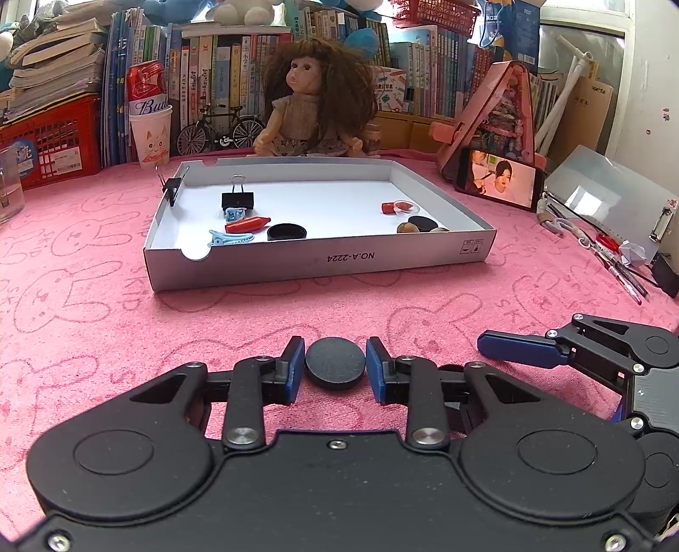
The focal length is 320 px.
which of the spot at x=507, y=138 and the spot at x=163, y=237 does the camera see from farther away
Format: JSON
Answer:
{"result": "spot at x=507, y=138"}
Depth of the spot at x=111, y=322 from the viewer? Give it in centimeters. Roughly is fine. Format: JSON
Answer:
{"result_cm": 17}
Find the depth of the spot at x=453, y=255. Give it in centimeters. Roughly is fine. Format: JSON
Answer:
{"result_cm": 27}
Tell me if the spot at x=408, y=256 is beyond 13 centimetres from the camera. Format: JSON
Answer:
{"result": true}
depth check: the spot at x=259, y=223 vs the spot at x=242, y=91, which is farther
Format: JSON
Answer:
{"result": "spot at x=242, y=91"}
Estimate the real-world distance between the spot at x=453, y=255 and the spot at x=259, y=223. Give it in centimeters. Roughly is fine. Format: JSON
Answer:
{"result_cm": 18}
